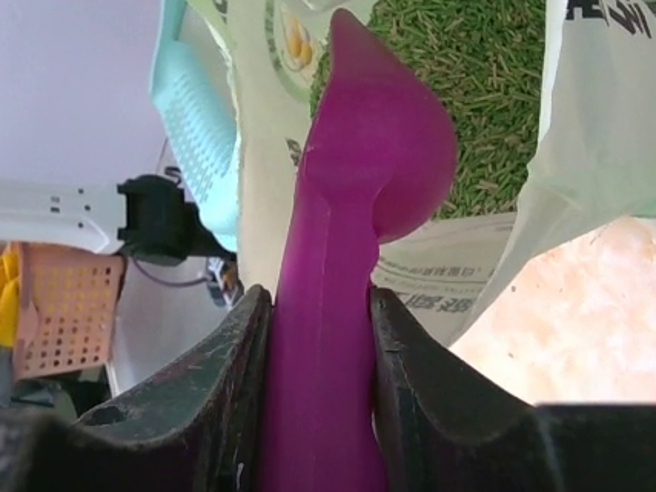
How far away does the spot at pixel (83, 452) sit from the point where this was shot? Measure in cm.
4.0

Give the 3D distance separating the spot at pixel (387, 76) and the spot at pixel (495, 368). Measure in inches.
10.6

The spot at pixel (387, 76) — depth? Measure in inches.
7.0

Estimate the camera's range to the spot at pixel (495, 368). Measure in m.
0.396

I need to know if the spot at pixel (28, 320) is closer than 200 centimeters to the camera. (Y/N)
Y.

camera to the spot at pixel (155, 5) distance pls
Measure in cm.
81.0

